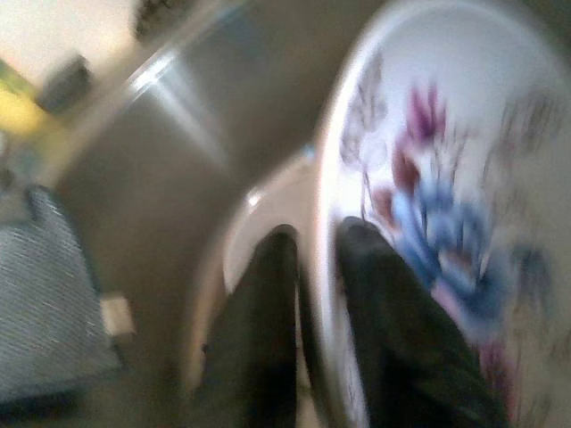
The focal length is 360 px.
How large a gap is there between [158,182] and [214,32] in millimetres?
136

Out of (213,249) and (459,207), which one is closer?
(459,207)

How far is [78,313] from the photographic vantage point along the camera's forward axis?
24.1 centimetres

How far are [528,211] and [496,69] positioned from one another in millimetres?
64

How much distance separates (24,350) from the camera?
0.203 metres

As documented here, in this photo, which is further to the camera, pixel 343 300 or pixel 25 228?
pixel 25 228

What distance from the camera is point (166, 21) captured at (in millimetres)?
322

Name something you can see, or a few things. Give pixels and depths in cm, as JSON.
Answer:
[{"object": "flowered plate", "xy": [427, 204], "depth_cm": 13.4}]

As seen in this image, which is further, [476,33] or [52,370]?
[52,370]

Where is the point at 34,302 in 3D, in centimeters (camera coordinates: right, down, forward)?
(-15.5, 5.8, 22.2)

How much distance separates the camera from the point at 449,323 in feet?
0.209

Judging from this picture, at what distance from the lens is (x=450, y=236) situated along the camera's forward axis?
0.453 ft

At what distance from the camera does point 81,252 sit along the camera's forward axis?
265mm

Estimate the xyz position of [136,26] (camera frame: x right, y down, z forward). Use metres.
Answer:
(-0.145, -0.177, 0.347)

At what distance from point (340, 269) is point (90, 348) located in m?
0.228

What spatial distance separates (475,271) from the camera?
14.3 centimetres

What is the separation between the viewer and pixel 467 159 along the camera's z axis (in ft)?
0.486

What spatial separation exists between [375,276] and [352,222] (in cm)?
1.8
